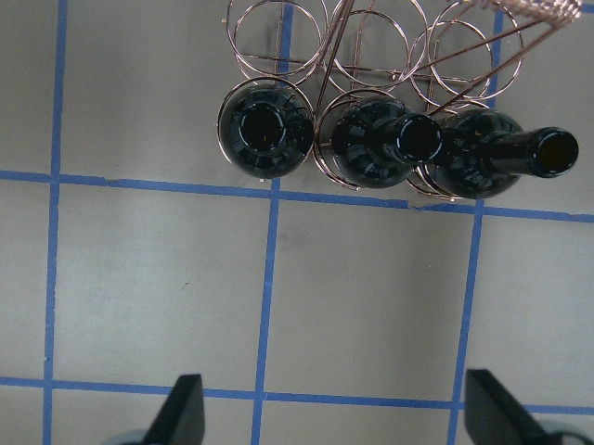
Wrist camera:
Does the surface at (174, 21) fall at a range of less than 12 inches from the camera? No
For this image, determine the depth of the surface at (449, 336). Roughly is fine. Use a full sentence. The camera sees the surface at (449, 336) at a depth of 20 inches.
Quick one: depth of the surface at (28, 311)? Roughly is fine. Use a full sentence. The distance from the camera to the surface at (28, 311) is 19 inches.
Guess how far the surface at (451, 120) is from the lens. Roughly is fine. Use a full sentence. The picture puts the surface at (451, 120) at a depth of 14 inches.
